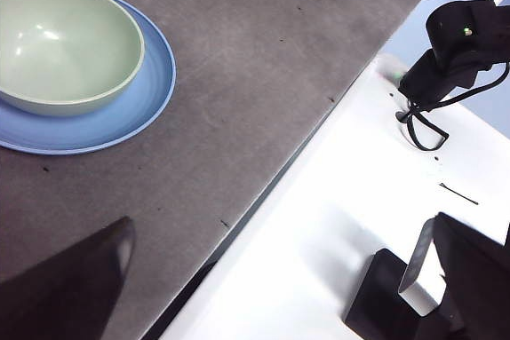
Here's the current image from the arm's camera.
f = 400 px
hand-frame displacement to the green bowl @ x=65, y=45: Left by 22.1 cm, then up by 0.7 cm, then forward by 30.4 cm
